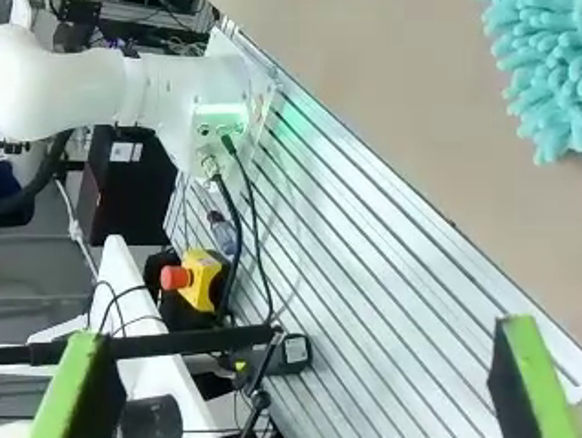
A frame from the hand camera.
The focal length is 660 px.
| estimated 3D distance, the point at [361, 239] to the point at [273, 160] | 212 millimetres. |
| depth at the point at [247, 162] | 966 millimetres. |
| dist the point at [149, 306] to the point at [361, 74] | 637 millimetres. |
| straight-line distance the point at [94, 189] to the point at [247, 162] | 1568 millimetres. |
